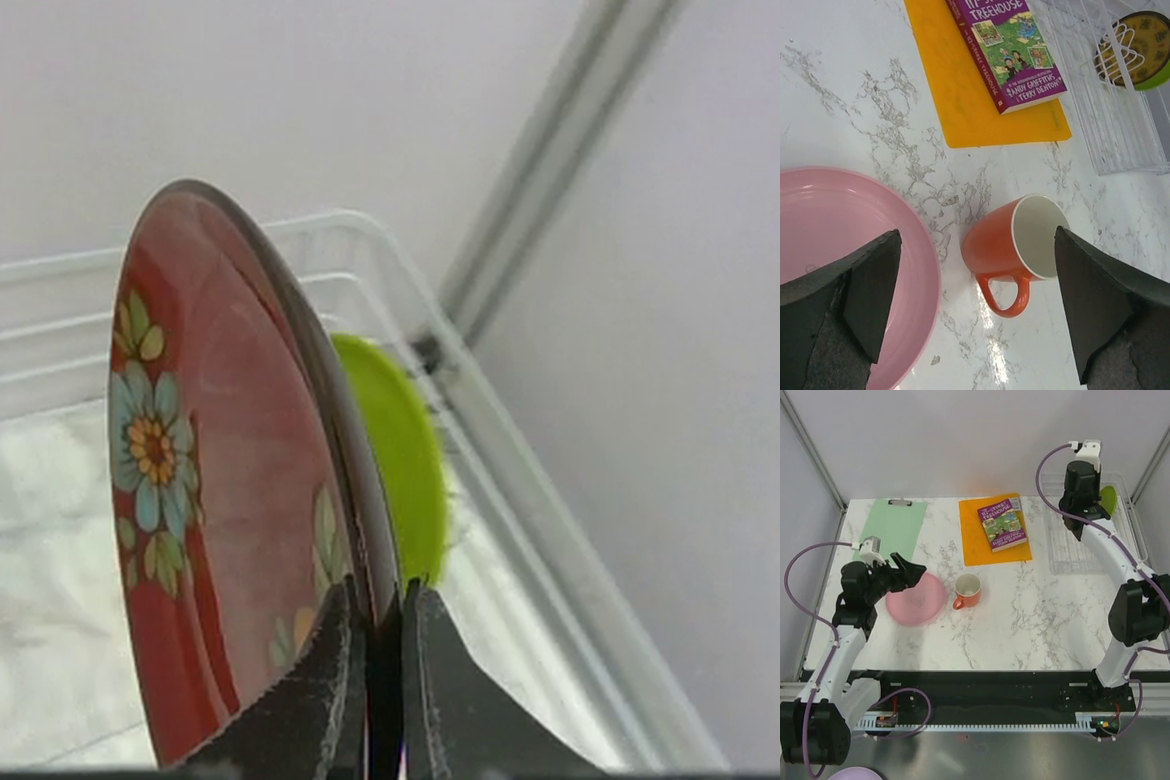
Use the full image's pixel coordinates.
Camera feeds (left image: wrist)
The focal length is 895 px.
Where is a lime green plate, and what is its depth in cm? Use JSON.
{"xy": [399, 470], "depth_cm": 38.9}
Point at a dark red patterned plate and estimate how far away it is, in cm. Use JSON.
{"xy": [211, 482], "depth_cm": 20.8}
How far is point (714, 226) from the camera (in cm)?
42.6
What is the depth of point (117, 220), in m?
0.40
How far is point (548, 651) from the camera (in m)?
0.51
